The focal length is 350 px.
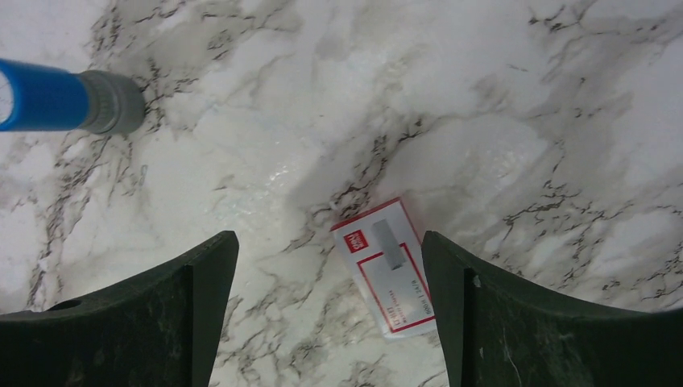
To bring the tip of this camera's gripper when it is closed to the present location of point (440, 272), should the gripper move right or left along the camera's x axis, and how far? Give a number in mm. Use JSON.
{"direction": "right", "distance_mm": 40}

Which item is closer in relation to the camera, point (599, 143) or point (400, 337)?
point (599, 143)

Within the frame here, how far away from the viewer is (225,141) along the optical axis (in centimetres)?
18.5

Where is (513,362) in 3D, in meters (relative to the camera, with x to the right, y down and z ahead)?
(0.035, 0.034, 0.071)

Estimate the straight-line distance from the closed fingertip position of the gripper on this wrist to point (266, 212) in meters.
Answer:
0.055

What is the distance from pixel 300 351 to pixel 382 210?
0.099 meters

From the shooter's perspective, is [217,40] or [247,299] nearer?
[217,40]

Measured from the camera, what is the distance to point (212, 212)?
0.194 meters

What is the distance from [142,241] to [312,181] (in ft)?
0.359

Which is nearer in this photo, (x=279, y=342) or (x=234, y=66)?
(x=234, y=66)

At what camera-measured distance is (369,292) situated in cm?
18.2

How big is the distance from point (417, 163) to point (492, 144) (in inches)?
1.42

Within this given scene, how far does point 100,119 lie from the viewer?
16.5 centimetres

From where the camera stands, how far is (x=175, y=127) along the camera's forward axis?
0.188 m

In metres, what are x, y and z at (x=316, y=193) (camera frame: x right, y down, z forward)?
(-0.014, -0.001, 0.184)

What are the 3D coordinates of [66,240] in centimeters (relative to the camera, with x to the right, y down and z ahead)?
(-17.0, 2.8, 21.2)

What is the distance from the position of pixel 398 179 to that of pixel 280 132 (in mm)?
65

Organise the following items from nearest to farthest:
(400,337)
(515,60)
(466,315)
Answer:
(466,315) → (515,60) → (400,337)

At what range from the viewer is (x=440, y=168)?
0.565 feet

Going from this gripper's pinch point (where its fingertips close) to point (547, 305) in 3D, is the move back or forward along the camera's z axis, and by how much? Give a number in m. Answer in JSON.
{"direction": "back", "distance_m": 0.078}

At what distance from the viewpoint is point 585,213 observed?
16.6cm

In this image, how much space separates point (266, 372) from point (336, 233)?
10.2cm

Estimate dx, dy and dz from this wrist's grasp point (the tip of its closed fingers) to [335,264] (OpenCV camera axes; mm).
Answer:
(1, 19, 41)

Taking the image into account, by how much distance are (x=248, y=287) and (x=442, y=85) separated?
15.0cm

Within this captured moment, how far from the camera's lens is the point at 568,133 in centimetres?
16.1

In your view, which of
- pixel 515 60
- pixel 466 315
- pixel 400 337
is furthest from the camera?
pixel 400 337

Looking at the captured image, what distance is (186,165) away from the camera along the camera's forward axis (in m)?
0.191
